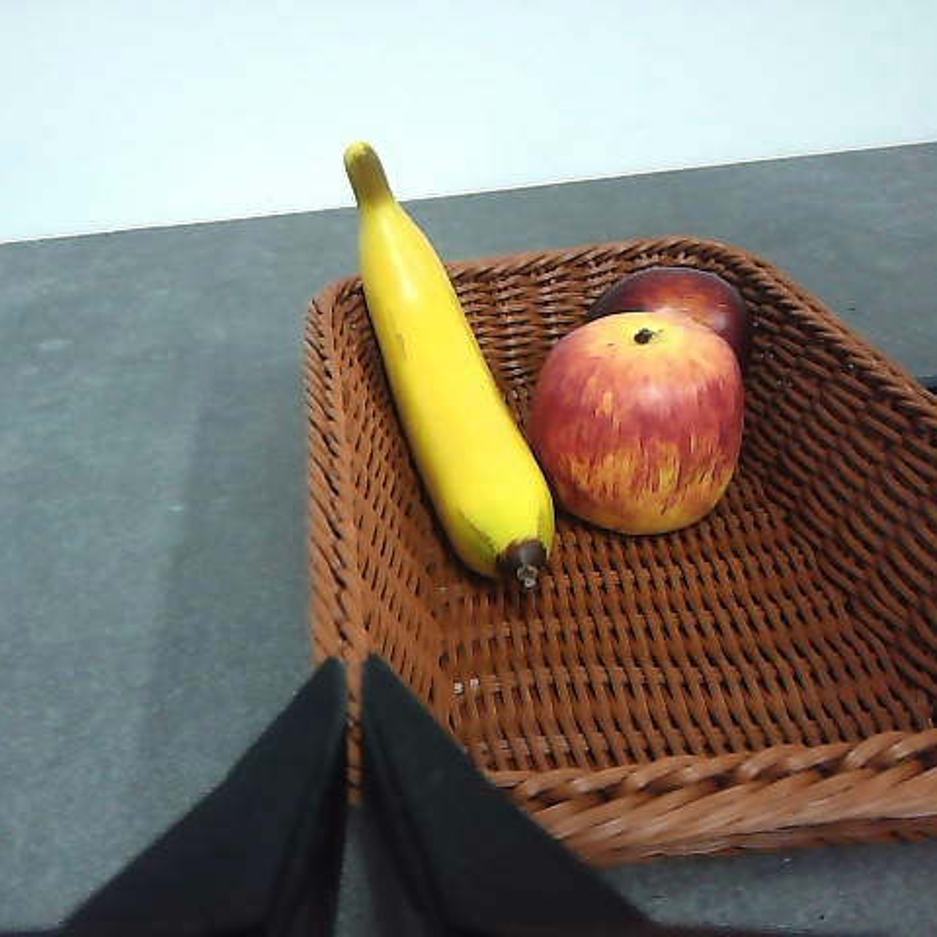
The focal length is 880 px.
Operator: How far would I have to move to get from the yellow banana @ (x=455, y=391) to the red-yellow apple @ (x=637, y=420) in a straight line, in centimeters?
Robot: 6.8 cm
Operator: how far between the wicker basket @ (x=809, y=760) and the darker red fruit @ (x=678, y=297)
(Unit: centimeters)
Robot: 20.0 cm
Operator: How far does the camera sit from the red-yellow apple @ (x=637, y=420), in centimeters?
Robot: 28.0 cm
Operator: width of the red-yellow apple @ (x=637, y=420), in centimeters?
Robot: 6.8 cm
